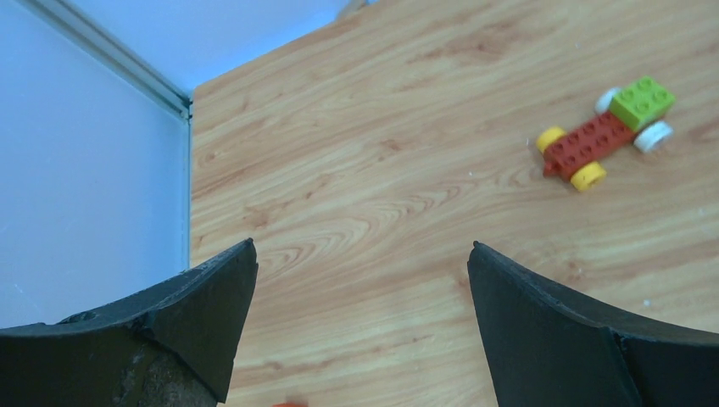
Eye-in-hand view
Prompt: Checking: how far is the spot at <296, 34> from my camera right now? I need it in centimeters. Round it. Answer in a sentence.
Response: The depth of the spot at <296, 34> is 56 cm.

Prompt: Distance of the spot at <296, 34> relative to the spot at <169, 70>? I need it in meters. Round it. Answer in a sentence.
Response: A straight line from the spot at <169, 70> to the spot at <296, 34> would be 0.21 m long.

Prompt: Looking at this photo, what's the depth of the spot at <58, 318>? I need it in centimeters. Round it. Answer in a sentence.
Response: Along the camera's viewing axis, the spot at <58, 318> is 36 cm out.

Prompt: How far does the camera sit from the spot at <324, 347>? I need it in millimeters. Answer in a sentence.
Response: The depth of the spot at <324, 347> is 367 mm.

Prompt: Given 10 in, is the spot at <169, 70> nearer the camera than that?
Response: no

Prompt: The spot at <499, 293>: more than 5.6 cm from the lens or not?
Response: yes

